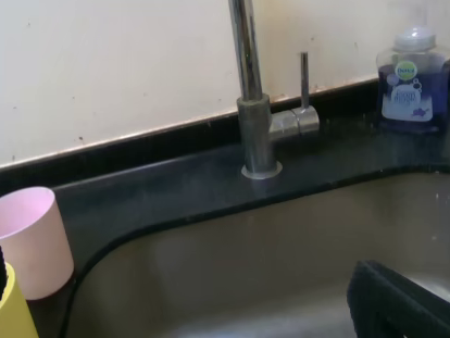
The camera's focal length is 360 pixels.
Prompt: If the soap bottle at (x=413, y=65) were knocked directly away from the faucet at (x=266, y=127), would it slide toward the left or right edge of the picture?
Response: Right.

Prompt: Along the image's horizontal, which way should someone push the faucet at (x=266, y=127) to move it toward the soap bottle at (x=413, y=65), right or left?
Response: Right.

